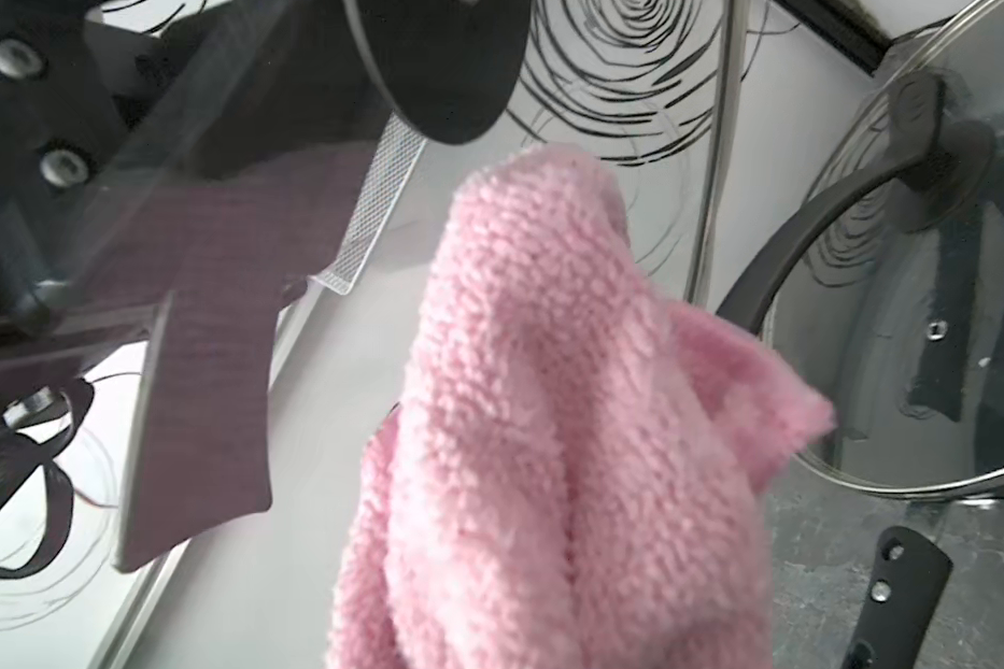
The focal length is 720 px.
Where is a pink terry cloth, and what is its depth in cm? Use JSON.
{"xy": [555, 559], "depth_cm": 8.2}
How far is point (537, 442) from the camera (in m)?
0.086
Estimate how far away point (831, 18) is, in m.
0.748
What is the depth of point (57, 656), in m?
0.678
